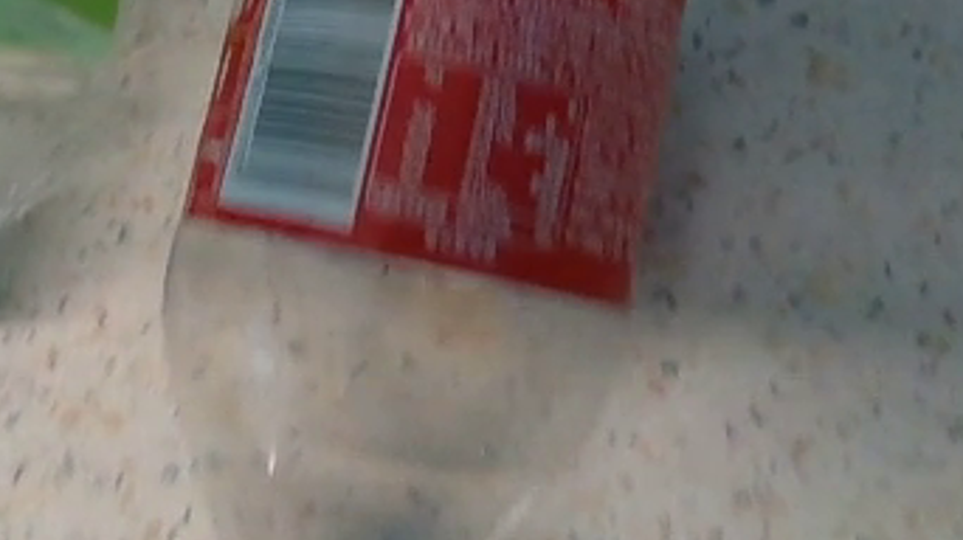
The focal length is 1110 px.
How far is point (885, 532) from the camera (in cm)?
15.9
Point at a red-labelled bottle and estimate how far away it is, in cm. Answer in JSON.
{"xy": [429, 164], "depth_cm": 12.5}
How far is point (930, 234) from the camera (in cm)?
16.5
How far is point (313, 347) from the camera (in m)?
0.128
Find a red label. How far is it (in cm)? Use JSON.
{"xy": [440, 94], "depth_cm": 12.6}
